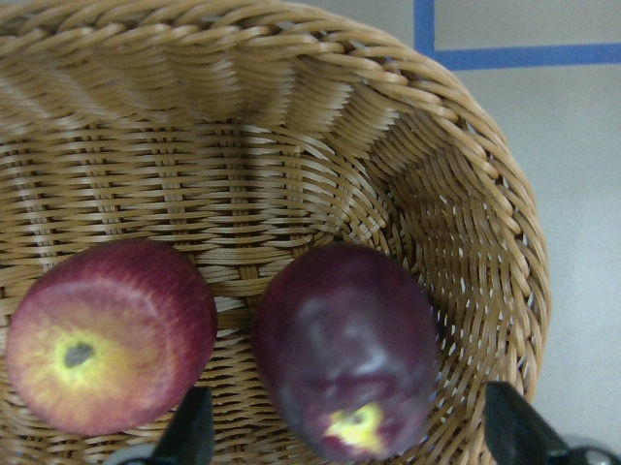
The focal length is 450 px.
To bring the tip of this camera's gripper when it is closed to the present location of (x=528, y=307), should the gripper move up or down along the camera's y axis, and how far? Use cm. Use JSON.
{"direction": "up", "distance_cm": 2.8}

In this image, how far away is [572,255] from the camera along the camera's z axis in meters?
0.245

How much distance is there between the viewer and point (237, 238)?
0.227 metres

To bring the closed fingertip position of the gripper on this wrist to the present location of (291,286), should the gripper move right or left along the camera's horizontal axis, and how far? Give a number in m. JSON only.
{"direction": "left", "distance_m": 0.020}

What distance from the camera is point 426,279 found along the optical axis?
23.3 cm

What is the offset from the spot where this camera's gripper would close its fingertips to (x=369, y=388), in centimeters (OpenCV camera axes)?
(1.0, 0.2, 1.2)

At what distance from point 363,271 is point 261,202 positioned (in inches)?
2.69

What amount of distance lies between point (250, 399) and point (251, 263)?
0.076m

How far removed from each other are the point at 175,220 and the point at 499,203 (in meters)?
0.149

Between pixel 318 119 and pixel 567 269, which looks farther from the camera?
pixel 567 269

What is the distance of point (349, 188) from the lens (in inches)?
8.96

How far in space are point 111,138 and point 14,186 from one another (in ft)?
0.175

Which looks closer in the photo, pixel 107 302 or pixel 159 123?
pixel 107 302

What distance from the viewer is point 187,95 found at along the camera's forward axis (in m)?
0.196

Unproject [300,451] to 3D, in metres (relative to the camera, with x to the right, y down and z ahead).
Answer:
(-0.007, 0.118, 0.241)

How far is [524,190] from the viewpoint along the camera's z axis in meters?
0.171

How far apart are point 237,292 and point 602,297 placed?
201 mm

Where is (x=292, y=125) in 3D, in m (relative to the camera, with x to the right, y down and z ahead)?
(-0.010, -0.052, 0.217)

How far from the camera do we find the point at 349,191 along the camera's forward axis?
22.8 centimetres

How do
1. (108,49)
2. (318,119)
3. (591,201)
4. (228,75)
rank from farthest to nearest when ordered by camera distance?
(591,201) → (318,119) → (228,75) → (108,49)

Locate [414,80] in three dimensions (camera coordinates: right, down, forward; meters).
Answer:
(0.036, -0.054, 0.160)

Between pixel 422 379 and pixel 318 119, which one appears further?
pixel 318 119

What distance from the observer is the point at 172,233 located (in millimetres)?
225

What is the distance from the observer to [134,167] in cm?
21.8

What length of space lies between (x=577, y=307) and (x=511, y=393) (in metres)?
0.148

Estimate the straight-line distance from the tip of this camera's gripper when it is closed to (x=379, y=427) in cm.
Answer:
2.8

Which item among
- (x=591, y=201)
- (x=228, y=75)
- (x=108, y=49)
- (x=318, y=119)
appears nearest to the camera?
(x=108, y=49)
